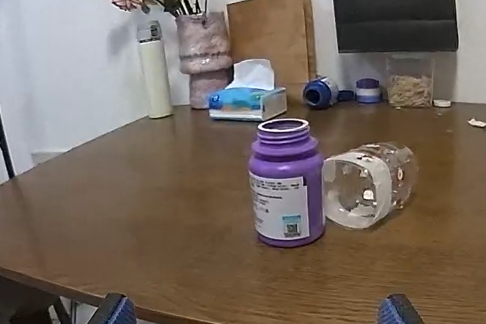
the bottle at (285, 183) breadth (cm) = 6.0
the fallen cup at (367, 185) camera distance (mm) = 344
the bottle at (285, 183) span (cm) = 11.1
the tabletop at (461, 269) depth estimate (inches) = 11.0
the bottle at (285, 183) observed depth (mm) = 320
